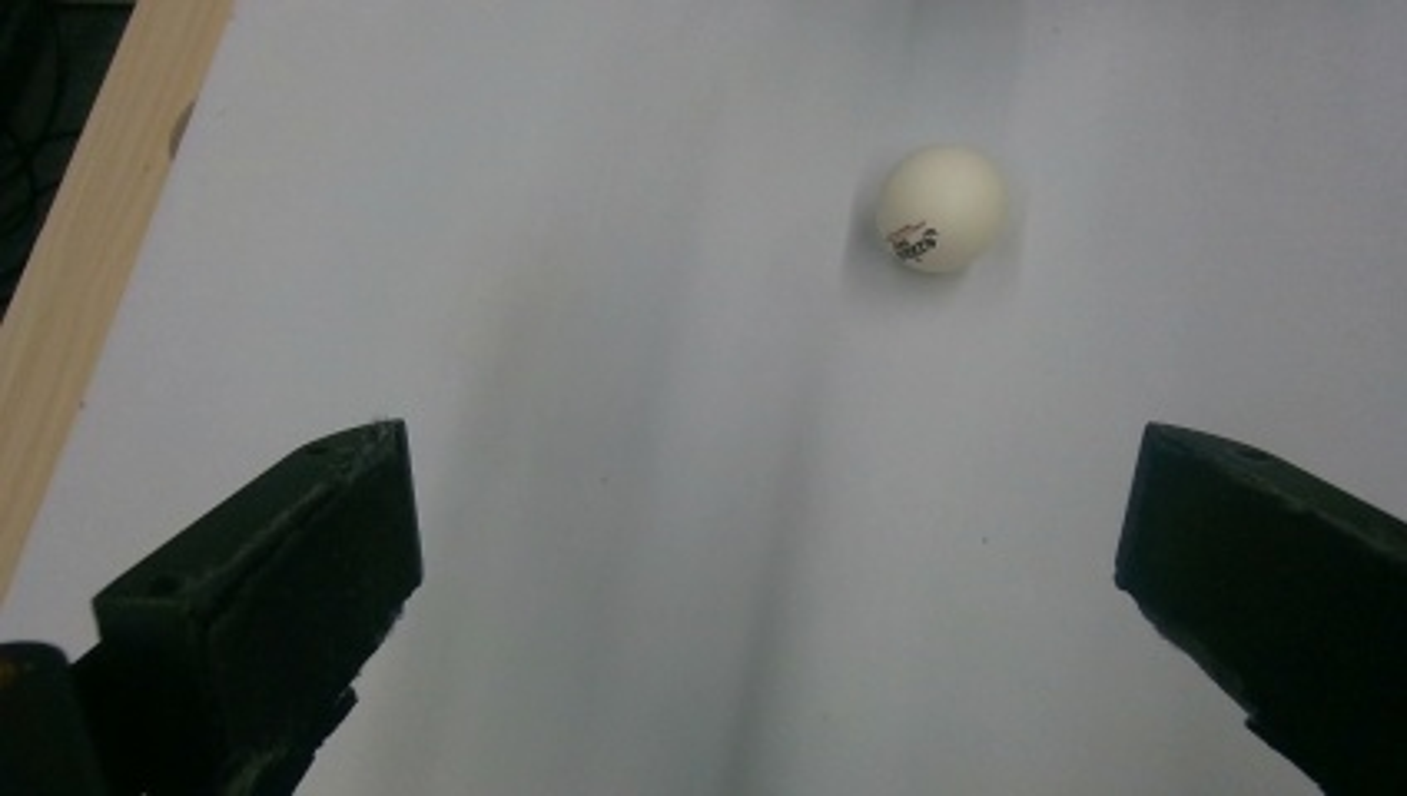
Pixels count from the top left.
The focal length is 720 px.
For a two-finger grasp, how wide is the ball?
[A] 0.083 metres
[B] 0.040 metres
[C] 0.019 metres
B
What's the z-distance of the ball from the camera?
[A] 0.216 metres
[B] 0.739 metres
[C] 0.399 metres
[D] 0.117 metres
A
